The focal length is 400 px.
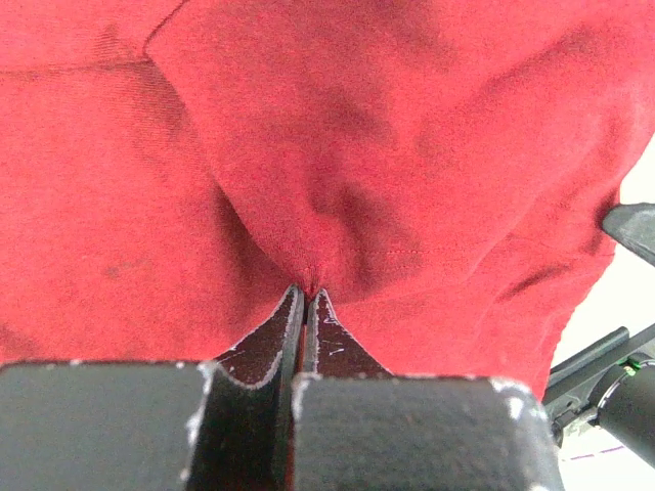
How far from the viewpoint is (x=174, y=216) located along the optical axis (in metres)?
0.14

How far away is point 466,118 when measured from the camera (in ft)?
0.52

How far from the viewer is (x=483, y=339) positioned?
231 millimetres

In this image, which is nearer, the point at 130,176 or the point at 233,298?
the point at 130,176

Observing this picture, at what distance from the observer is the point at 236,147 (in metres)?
0.13

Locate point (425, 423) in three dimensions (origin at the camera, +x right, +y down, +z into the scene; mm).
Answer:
(8, 14, 31)

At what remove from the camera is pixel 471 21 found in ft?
0.49

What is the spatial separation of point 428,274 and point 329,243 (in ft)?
0.14

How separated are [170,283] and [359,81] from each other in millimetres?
101

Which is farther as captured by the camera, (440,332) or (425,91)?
(440,332)

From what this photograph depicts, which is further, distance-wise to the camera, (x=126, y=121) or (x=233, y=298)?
(x=233, y=298)

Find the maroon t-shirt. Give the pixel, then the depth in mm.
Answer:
[337,173], 151 mm

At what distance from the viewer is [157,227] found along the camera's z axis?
5.44 inches

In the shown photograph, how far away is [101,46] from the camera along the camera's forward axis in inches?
4.39

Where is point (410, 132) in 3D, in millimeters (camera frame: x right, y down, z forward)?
(33, -44, 153)

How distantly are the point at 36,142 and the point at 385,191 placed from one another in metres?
0.11

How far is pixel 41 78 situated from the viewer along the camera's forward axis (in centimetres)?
11.1
